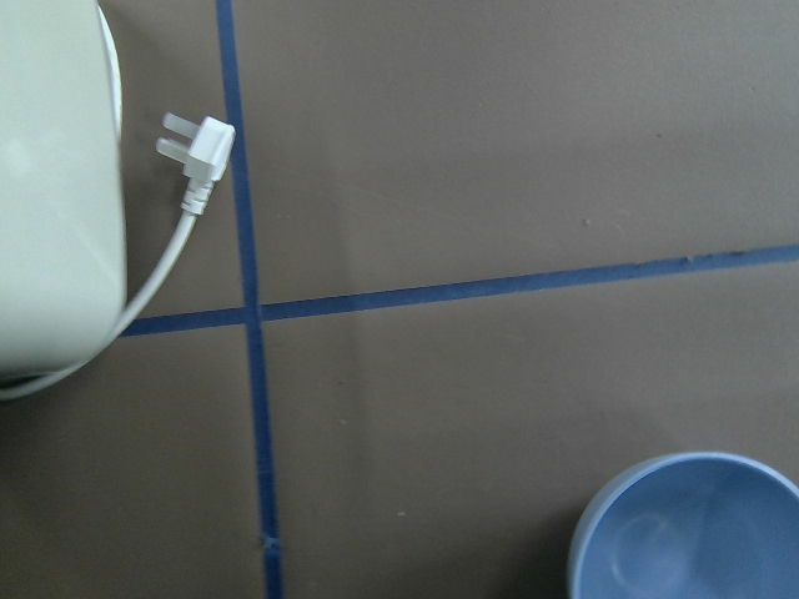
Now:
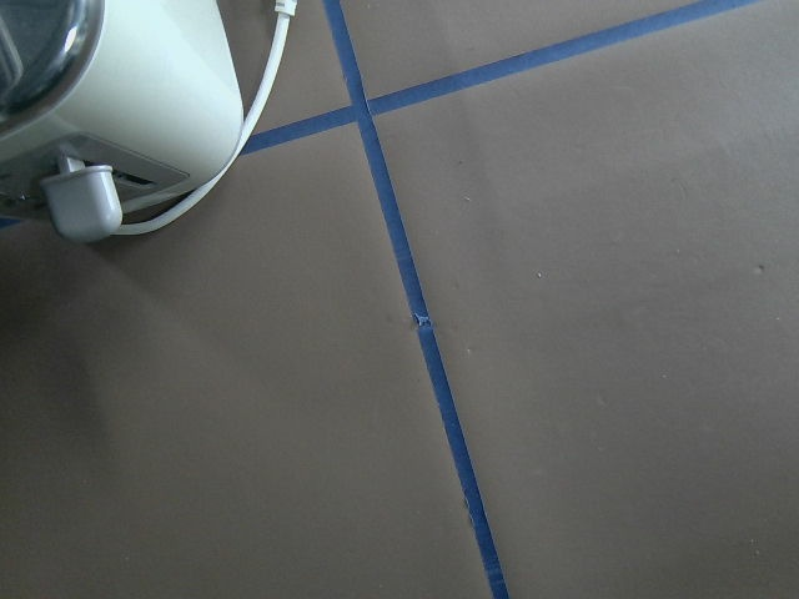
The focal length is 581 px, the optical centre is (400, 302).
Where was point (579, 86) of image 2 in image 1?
[471, 329]
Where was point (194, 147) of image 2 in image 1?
[41, 352]
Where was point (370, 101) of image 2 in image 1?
[262, 306]
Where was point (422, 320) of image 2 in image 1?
[270, 541]
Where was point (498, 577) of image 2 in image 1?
out of view
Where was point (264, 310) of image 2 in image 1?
[107, 501]
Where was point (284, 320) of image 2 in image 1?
[126, 516]
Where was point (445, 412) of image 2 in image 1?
out of view
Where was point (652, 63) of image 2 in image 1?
[545, 318]
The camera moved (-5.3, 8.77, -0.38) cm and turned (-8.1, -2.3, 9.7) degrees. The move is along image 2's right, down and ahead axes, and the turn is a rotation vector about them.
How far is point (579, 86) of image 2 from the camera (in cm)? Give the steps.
In image 1: (471, 329)
Lens distortion: small
Without the rotation = (471, 329) rotated by (8.1, 2.3, -9.7) degrees = (492, 232)
Parallax in y = 232 - 86 = 146 px
Pixels from centre = 232 - 302 = -70 px
Depth = (focal length * move down - pixels from centre * move ahead) / parallax = (581 * 8.77 - (-70) * (-0.38)) / 146 = (5095.37 - 26.6) / 146 = 5068.77 / 146 = 34.7 cm
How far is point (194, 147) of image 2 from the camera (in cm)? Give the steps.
In image 1: (41, 352)
Lens distortion: small
Without the rotation = (41, 352) rotated by (8.1, 2.3, -9.7) degrees = (82, 326)
Parallax in y = 326 - 147 = 179 px
Pixels from centre = 326 - 302 = 24 px
Depth = (focal length * move down - pixels from centre * move ahead) / parallax = (581 * 8.77 - 24 * (-0.38)) / 179 = (5095.37 - (-9.12)) / 179 = 5104.49 / 179 = 28.5 cm
